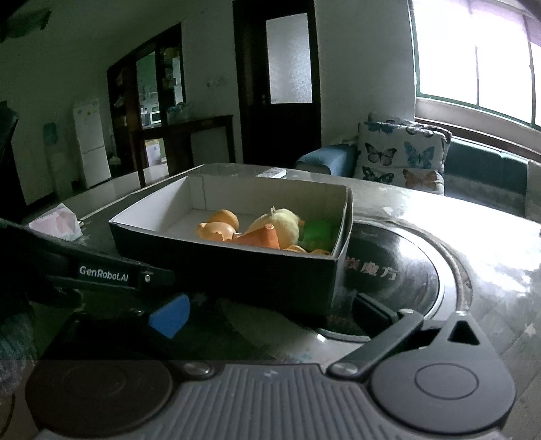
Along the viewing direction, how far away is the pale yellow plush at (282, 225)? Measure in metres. 0.284m
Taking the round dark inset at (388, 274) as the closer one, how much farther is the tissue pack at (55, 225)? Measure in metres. 0.059m
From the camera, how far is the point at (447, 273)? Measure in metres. 0.265m
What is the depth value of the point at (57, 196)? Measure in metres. 2.884m
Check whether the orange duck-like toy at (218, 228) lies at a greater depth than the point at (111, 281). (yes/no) Yes
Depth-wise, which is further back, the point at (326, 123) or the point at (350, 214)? The point at (326, 123)
